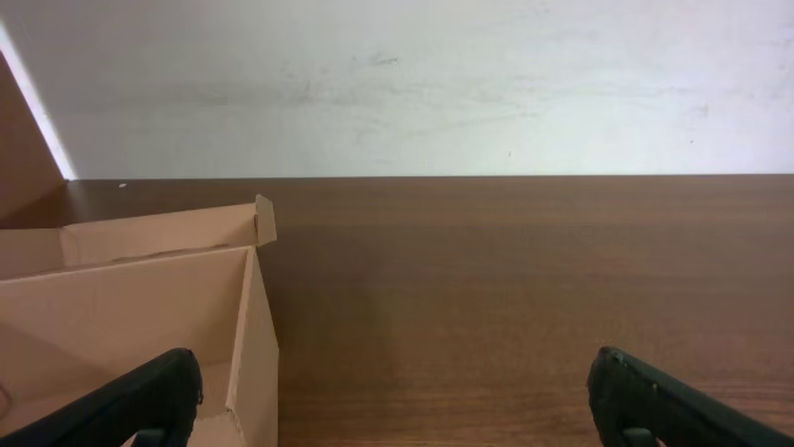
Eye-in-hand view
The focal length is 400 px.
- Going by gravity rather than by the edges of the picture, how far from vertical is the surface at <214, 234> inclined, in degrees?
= 22
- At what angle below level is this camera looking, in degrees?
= 30
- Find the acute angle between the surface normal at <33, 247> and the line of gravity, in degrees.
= 83
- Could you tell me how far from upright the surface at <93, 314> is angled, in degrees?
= 2
